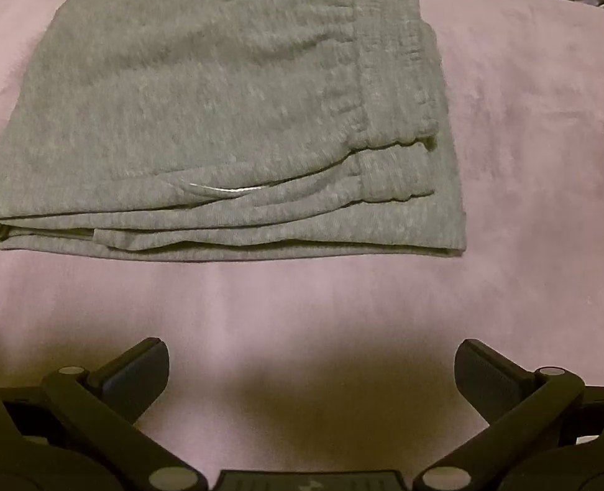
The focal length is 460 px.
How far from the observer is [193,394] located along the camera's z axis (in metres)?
0.270

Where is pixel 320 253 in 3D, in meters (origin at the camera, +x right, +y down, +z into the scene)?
(0.012, 0.005, 0.309)

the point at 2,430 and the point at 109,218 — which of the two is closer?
the point at 2,430

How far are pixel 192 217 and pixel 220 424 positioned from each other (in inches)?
5.10

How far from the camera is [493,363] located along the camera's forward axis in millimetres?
106

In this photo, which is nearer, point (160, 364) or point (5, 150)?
point (160, 364)

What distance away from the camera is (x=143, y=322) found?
0.944 feet

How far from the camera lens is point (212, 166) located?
285 millimetres

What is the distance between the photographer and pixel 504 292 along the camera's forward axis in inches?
11.77

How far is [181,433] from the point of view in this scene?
0.261 m

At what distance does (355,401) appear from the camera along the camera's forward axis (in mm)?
270

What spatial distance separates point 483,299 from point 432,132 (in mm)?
119

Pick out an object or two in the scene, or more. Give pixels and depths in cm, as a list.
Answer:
- pants (229, 123): 30.0 cm
- bedspread (584, 186): 34.0 cm

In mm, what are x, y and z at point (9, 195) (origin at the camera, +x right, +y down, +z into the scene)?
(-209, -35, 281)

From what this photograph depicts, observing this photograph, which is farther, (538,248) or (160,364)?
(538,248)

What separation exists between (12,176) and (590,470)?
0.358m

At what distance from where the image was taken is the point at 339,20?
314 mm

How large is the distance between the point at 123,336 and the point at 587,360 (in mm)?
321
